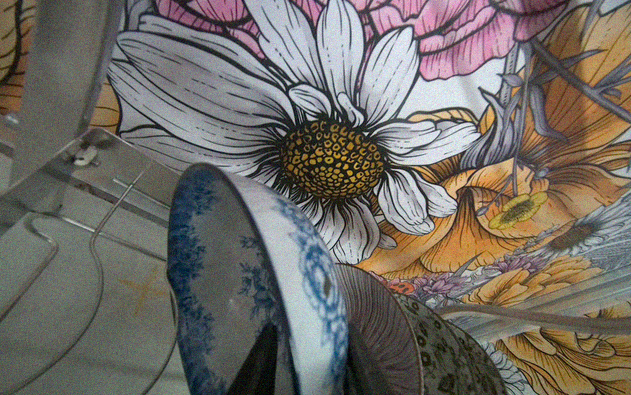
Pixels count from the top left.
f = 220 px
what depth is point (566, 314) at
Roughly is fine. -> 44 centimetres.
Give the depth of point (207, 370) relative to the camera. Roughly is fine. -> 13 centimetres.
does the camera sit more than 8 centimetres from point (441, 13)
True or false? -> True.
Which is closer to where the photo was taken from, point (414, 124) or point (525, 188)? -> Point (414, 124).
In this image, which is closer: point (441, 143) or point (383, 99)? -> Point (383, 99).
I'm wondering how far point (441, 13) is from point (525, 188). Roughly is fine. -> 22 centimetres.
